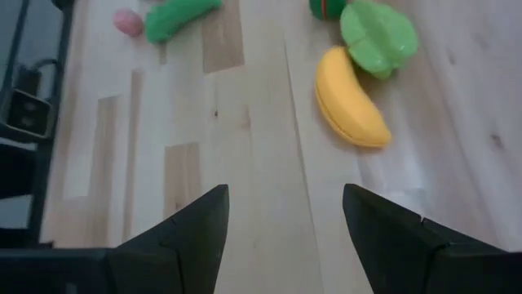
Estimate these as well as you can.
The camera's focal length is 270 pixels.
the yellow banana seen at (351, 98) depth from viewpoint: 0.204 metres.
object width the yellow banana seen at (351, 98): 0.037 metres.
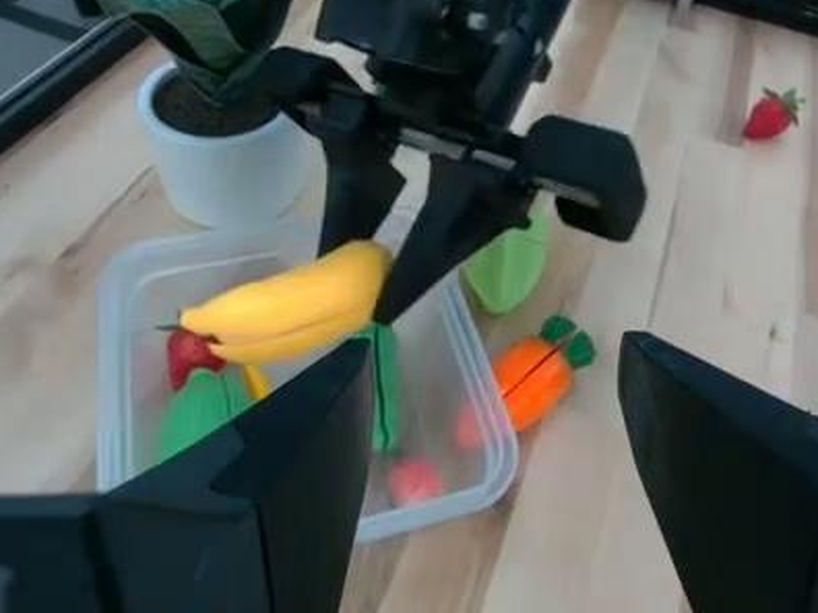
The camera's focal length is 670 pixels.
the yellow banana seen at (286, 306) depth from viewpoint: 0.250 metres.
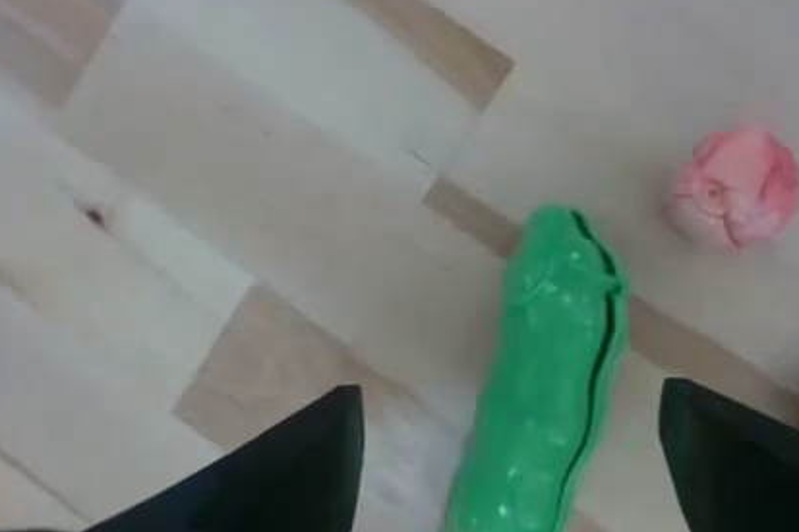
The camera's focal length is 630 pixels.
the pink ball seen at (734, 184) depth from viewpoint: 0.137 metres.
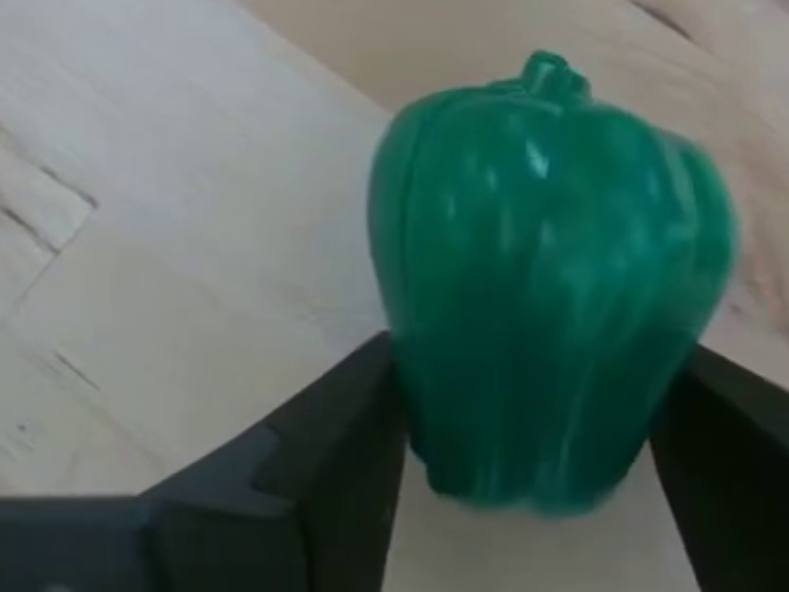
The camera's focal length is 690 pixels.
the dark green pepper seen at (541, 304) depth from viewpoint: 0.073 metres.
